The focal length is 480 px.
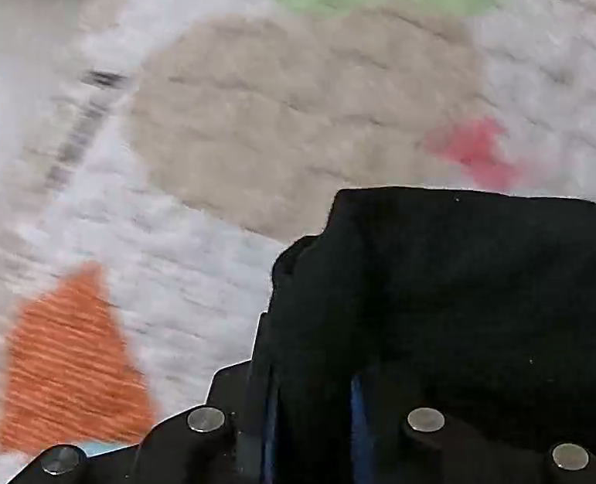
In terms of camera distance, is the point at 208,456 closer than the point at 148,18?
Yes

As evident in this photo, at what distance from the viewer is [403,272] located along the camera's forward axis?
0.137m

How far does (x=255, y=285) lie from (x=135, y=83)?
97 mm

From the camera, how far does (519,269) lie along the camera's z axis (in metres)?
0.136

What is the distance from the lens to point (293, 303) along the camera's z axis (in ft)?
0.399

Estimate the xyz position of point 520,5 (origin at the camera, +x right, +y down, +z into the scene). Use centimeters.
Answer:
(9.3, -9.7, 16.4)

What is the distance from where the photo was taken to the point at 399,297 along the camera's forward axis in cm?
13.6

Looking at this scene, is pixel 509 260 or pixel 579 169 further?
pixel 579 169

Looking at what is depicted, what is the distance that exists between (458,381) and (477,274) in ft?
0.108

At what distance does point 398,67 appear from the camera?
0.540 feet

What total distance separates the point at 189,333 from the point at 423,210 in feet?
0.293

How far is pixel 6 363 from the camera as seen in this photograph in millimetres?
177

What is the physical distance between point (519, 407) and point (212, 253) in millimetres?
115

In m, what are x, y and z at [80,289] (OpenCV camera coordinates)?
(-0.085, 0.020, 0.172)

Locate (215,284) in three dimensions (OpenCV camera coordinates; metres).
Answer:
(-0.029, 0.015, 0.163)

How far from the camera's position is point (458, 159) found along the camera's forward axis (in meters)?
0.160

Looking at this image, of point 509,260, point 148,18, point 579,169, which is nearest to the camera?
point 509,260

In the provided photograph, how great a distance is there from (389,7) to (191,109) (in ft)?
0.287

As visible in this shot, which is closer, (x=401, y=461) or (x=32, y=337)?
(x=401, y=461)

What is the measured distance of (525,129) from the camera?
160 millimetres

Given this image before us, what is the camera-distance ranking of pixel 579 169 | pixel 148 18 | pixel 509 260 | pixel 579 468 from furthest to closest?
pixel 148 18, pixel 579 169, pixel 509 260, pixel 579 468

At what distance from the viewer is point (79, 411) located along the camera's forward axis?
0.542 ft

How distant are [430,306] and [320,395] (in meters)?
0.049
